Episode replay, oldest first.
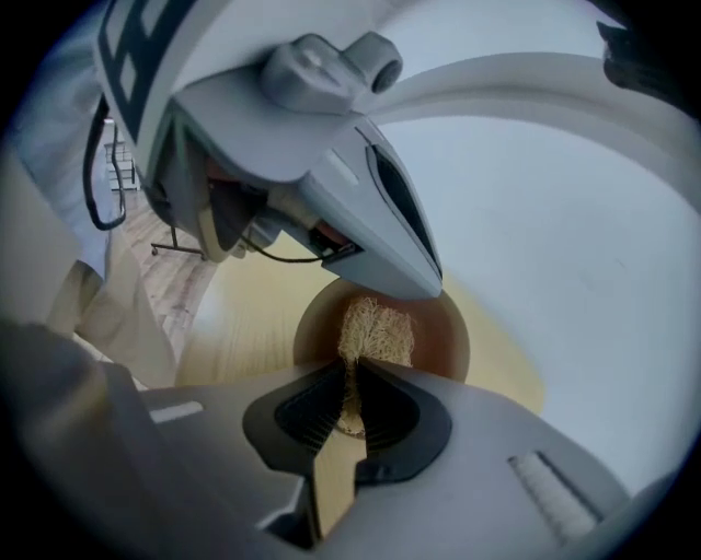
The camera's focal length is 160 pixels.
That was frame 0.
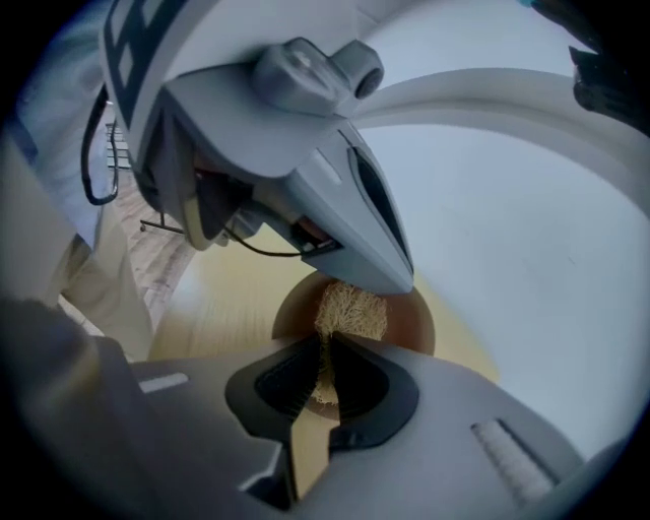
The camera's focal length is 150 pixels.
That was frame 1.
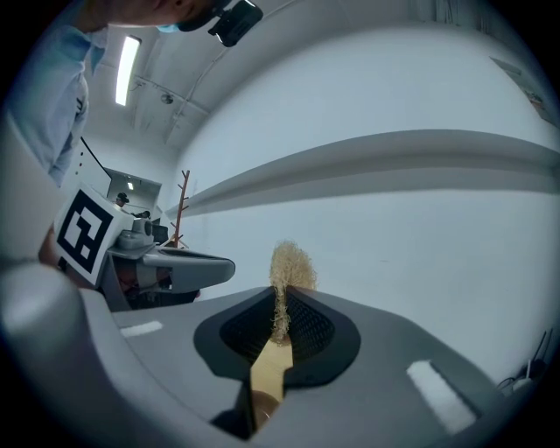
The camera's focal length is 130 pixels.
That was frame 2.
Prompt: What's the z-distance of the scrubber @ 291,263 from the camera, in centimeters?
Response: 11.3 centimeters

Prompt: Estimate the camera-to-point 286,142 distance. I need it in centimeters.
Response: 54.7 centimeters

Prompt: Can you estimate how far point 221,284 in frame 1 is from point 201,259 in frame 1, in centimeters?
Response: 5.1 centimeters

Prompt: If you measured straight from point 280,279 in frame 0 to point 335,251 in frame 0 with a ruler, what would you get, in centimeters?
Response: 15.6 centimeters

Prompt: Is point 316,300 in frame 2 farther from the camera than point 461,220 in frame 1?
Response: nope

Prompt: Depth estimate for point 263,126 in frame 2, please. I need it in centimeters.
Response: 68.1 centimeters

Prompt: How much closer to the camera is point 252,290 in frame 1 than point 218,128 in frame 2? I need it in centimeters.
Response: 100.4 centimeters

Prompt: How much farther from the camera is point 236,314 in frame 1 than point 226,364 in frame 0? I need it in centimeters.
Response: 2.9 centimeters

